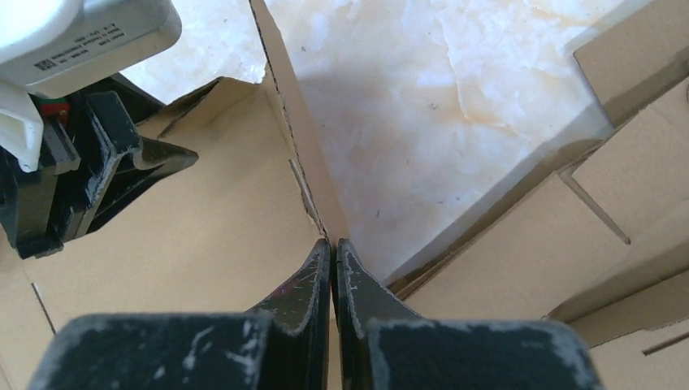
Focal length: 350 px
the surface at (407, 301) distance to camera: 243 mm.
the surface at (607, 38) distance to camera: 214 mm.
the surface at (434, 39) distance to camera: 238 mm.
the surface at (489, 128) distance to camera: 239 mm.
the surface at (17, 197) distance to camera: 114 mm.
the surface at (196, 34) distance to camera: 262 mm.
